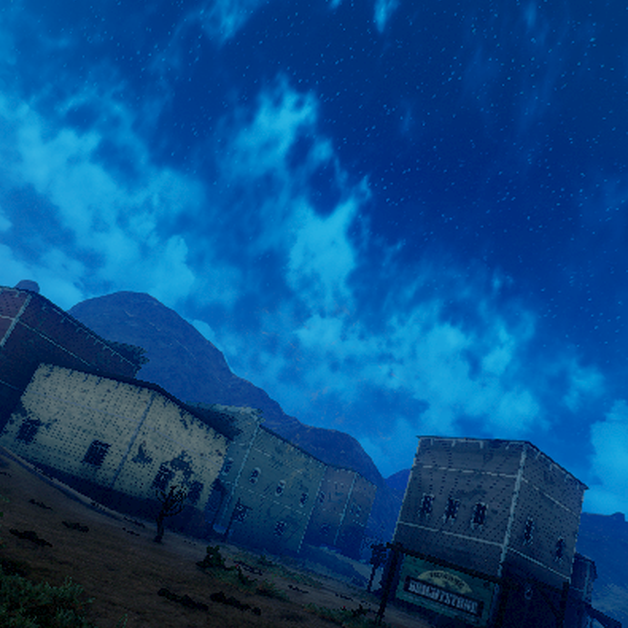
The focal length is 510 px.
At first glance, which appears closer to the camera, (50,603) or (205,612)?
(50,603)

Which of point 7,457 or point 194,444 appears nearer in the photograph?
point 7,457

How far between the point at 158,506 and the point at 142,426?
5861 millimetres

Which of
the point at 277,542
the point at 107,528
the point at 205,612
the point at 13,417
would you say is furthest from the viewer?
the point at 277,542

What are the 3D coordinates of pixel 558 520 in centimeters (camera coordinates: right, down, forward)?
(1543, 1317, 3030)

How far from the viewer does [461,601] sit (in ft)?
39.9

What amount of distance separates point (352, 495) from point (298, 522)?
52.6 ft

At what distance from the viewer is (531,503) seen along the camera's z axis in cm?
2865

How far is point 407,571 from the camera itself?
12923 millimetres

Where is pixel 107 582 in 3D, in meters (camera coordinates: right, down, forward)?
(-2.86, 3.76, 6.69)

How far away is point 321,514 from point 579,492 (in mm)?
42432

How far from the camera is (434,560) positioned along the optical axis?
12.8 metres

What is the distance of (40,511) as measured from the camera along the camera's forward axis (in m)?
12.7

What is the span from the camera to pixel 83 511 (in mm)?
16444

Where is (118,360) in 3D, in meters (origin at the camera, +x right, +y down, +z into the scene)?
(-16.30, 4.21, 42.66)

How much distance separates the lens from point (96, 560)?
8.24 meters

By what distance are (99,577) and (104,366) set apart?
3737cm

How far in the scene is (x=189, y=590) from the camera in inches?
334

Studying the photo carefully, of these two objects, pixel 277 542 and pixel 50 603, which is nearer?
pixel 50 603

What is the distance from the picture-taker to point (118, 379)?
31.6 m

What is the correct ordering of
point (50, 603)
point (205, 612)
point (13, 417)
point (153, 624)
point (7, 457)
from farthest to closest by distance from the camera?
point (13, 417) → point (7, 457) → point (205, 612) → point (153, 624) → point (50, 603)

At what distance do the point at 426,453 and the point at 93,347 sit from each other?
26.8m

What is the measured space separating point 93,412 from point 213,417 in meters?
10.6
